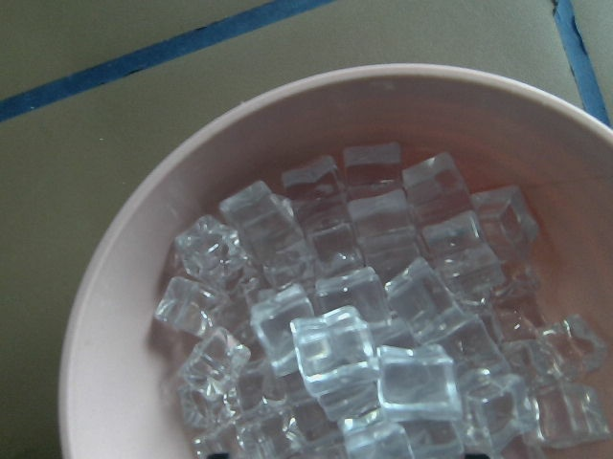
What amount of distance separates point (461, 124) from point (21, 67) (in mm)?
215

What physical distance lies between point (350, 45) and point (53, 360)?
22.1 centimetres

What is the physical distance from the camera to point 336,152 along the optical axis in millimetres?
176

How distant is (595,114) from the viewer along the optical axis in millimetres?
218

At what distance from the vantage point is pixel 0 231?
0.744 feet

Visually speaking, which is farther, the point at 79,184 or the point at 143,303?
the point at 79,184

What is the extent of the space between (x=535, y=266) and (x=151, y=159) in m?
0.184

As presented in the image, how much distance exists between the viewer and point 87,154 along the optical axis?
0.735ft

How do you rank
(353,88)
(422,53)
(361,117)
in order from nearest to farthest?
(353,88), (361,117), (422,53)

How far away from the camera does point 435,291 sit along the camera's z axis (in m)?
0.169

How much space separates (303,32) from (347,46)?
0.90 inches

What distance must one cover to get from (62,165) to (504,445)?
0.237 m

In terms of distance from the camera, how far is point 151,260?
155mm

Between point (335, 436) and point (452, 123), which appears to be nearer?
point (452, 123)

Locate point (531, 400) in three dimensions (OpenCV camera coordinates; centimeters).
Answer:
(8.6, 6.7, 17.1)

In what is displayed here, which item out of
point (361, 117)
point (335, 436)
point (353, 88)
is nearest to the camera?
point (353, 88)

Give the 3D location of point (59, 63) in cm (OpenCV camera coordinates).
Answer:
(-12.5, -8.3, 22.2)

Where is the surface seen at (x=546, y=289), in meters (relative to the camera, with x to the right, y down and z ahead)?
(0.098, 0.025, 0.181)

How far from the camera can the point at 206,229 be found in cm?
16.8

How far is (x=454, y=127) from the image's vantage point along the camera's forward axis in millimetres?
154

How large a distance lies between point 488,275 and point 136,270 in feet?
0.418

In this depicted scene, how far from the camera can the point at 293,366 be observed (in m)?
0.169
